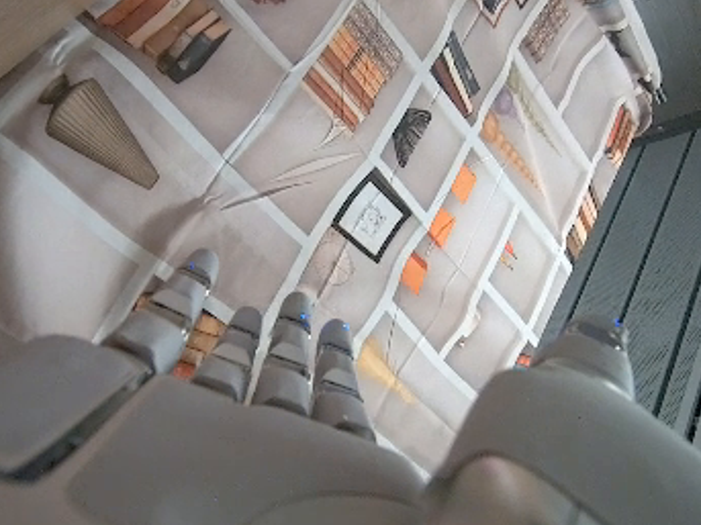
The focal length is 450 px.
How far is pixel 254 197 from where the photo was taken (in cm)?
61.2

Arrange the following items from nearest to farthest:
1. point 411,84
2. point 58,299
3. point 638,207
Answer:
point 58,299 → point 411,84 → point 638,207

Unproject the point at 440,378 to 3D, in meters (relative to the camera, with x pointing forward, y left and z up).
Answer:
(0.765, -0.149, -0.184)

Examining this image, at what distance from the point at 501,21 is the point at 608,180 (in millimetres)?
417

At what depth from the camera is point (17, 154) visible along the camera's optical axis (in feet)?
1.49

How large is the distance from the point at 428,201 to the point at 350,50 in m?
0.25

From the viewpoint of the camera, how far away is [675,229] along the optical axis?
1.77m

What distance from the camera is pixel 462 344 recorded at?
799mm

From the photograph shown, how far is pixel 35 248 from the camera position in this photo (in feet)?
1.51

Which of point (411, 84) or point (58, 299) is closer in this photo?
point (58, 299)

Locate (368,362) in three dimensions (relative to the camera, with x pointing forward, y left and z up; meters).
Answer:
(0.679, -0.025, -0.141)

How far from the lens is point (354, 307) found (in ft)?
2.18

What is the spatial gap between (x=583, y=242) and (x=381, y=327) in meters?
0.56

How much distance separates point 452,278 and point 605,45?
26.07 inches

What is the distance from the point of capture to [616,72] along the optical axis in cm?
109.3

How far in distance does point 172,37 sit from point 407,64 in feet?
1.23

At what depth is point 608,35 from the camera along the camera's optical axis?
1093 mm

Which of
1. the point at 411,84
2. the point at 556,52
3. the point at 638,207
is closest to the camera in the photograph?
the point at 411,84

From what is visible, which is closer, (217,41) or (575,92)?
(217,41)

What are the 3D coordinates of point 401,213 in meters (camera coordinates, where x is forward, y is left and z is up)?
(0.744, -0.079, 0.070)

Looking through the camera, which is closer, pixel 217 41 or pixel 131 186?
pixel 131 186

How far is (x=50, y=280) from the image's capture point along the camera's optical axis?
1.535ft

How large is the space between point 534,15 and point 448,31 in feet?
0.80
